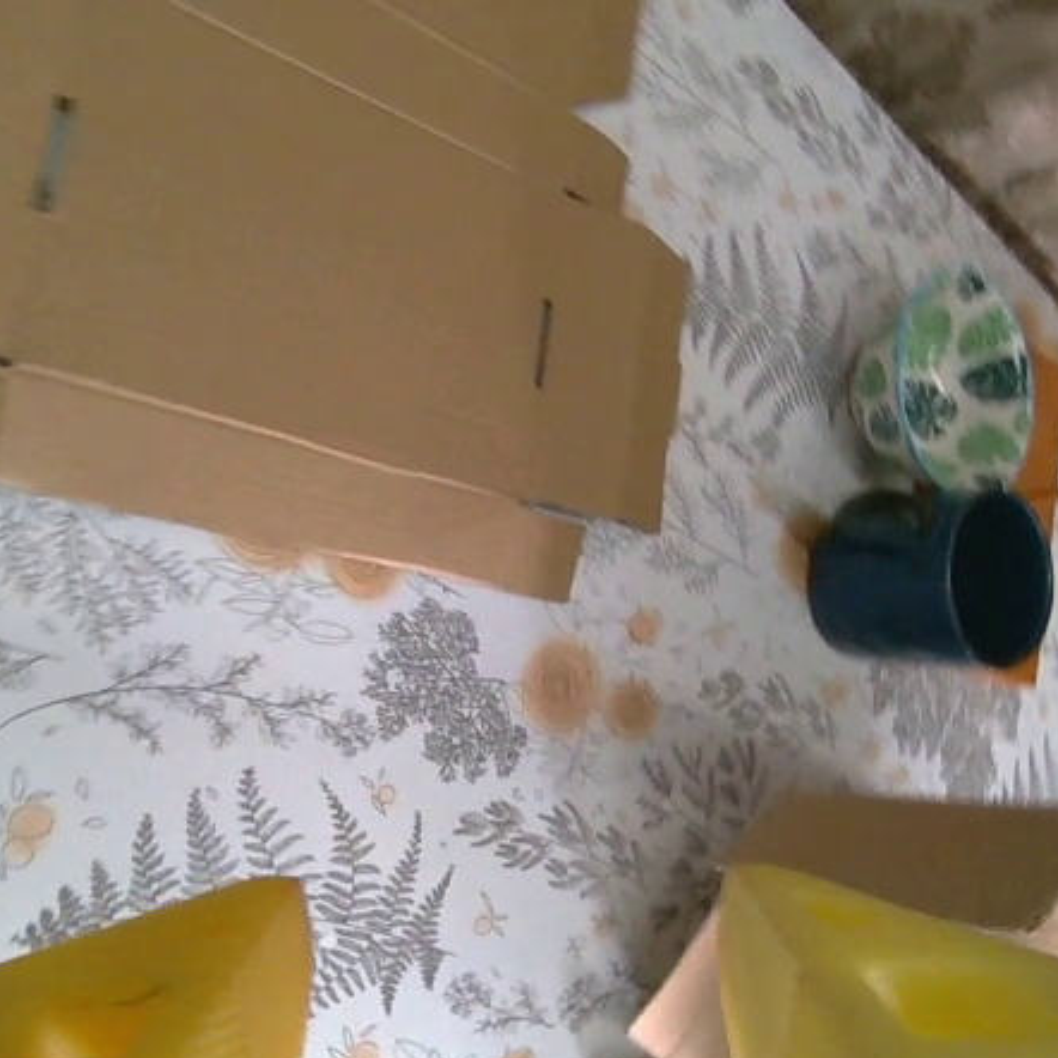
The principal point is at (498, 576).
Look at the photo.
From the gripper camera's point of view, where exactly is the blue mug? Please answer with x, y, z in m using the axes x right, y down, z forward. (0.201, 0.000, 0.424)
